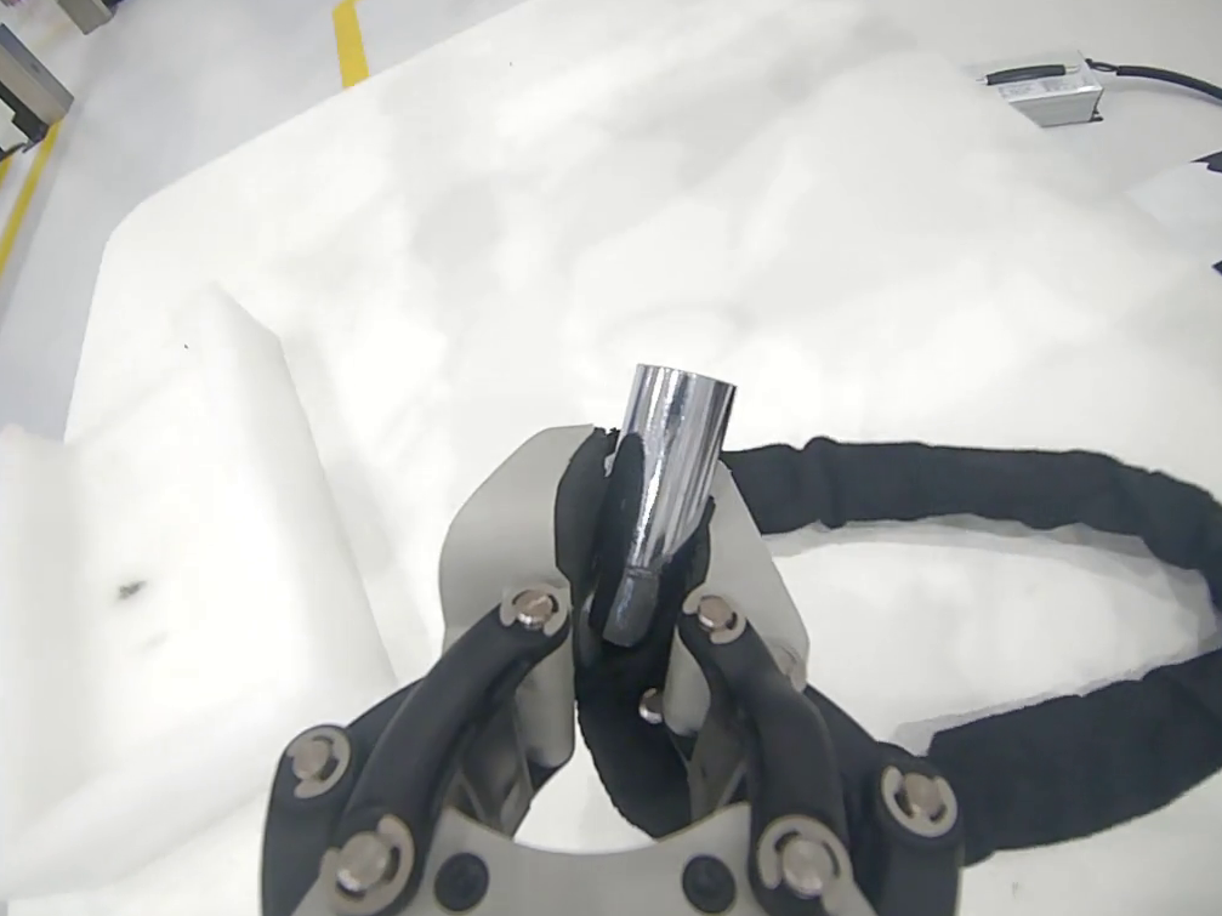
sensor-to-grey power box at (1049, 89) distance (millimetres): 1015
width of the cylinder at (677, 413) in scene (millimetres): 18
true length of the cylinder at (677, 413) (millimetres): 51
